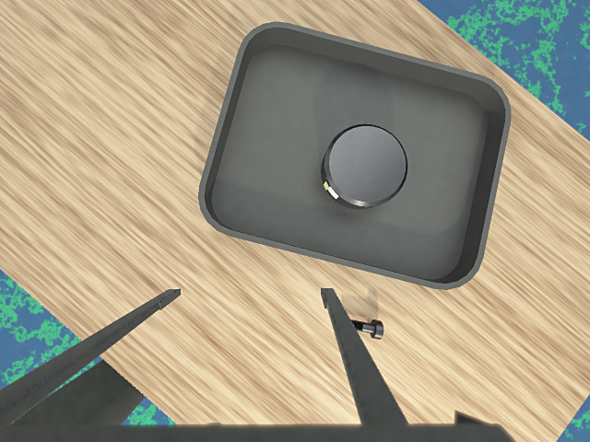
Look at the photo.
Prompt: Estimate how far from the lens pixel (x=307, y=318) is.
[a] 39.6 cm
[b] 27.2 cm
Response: b

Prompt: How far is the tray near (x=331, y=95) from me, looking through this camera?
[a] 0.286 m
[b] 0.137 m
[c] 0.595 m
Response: a

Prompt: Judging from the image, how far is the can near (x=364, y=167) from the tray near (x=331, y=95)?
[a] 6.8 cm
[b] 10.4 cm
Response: b

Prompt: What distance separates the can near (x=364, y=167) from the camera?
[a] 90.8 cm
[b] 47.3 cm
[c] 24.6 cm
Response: c

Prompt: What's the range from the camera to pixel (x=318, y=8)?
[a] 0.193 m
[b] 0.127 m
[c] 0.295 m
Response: c

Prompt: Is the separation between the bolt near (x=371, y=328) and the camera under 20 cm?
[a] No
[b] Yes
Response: a

